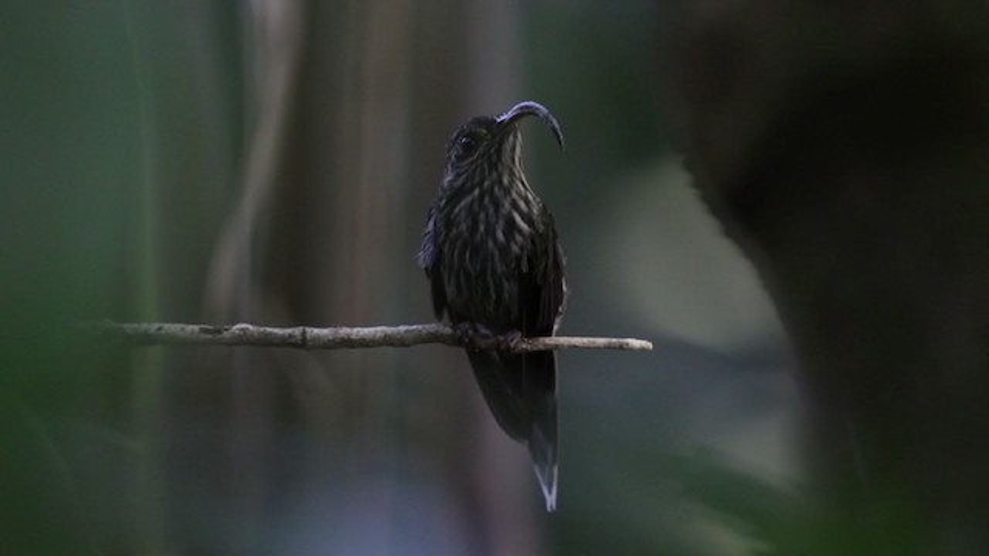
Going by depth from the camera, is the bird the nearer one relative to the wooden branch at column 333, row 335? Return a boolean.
False
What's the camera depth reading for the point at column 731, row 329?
468 mm
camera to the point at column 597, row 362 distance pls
476 mm
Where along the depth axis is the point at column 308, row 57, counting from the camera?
488 mm
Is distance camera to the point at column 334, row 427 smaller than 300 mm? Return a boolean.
False
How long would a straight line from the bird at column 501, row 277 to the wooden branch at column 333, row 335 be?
104 mm
